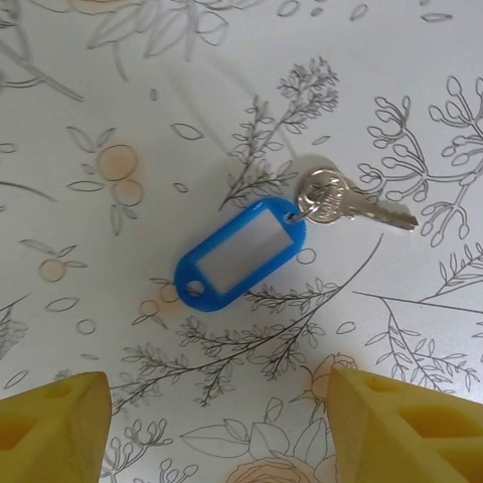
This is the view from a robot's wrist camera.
Question: A pointer held at the blue plastic tag at (240, 251) should indicate the silver blade at (363, 205). Which way in the image does it aim horizontally, left or right?
Answer: Right

Question: If the image were rotated by 180 degrees, would the silver blade at (363, 205) lie to the left or right of the blue plastic tag at (240, 251)?
Answer: Left

